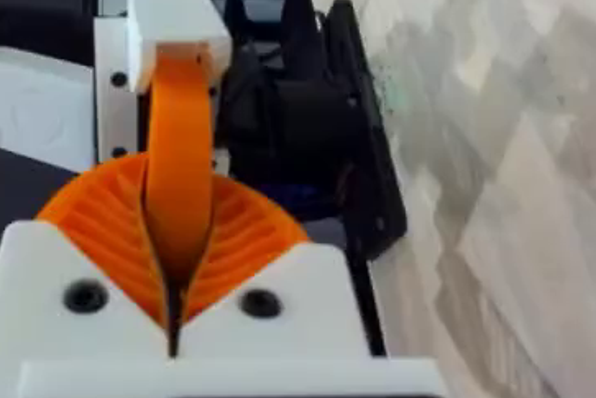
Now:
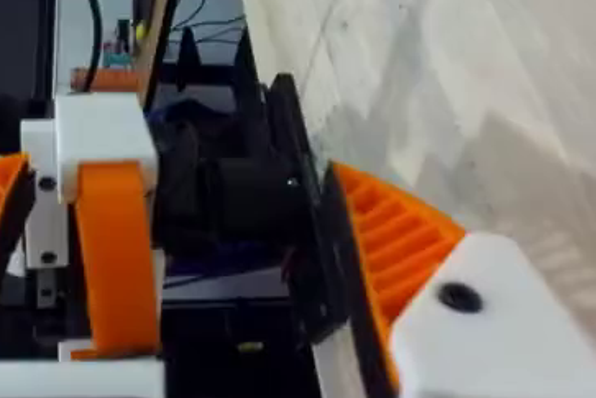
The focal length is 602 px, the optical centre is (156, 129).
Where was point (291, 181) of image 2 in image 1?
[350, 101]
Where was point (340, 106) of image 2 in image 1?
[401, 21]
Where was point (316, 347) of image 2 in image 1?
[371, 264]
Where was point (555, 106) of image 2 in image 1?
out of view
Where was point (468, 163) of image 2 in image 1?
[539, 58]
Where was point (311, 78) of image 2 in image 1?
[370, 0]
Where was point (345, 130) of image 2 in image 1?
[406, 45]
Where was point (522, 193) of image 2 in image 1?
out of view
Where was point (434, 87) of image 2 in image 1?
out of view
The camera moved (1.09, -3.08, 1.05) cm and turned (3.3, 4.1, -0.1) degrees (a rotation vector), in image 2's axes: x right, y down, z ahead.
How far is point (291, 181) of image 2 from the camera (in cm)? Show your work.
Same point in image 1: (350, 101)
Lens distortion: small
Without the rotation = (350, 101) rotated by (-3.3, -4.1, 0.1) degrees = (303, 136)
Parallax in y = 136 - 181 = -45 px
Pixels from centre = 136 - 129 = 7 px
Depth = (focal length * move down - pixels from centre * move ahead) / parallax = (602 * (-3.08) - 7 * 1.05) / (-45) = (-1854.16 - 7.35) / (-45) = -1861.51 / (-45) = 41.4 cm
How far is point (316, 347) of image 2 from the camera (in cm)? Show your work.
Same point in image 1: (371, 264)
Lens distortion: small
Without the rotation = (371, 264) rotated by (-3.3, -4.1, 0.1) degrees = (326, 298)
Parallax in y = 298 - 347 = -49 px
Pixels from centre = 298 - 129 = 169 px
Depth = (focal length * move down - pixels from centre * move ahead) / parallax = (602 * (-3.08) - 169 * 1.05) / (-49) = (-1854.16 - 177.45) / (-49) = -2031.61 / (-49) = 41.5 cm
